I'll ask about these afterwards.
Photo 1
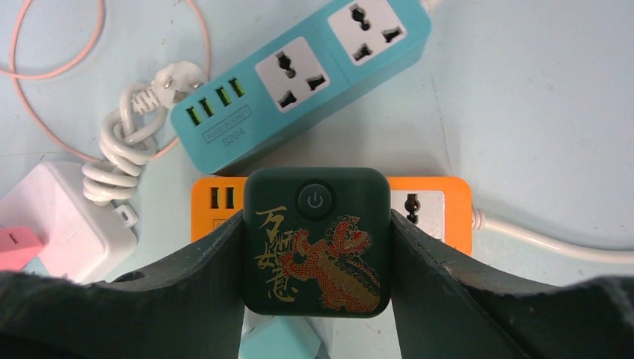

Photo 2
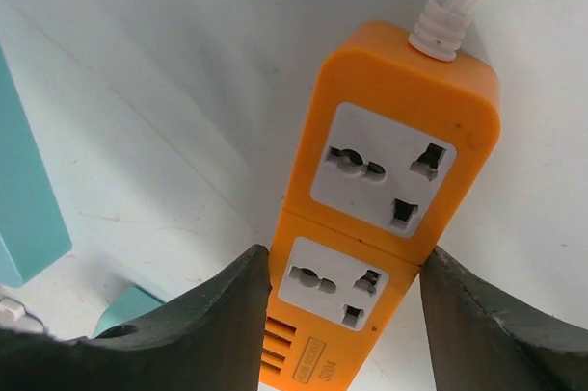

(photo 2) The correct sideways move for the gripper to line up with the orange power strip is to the right.
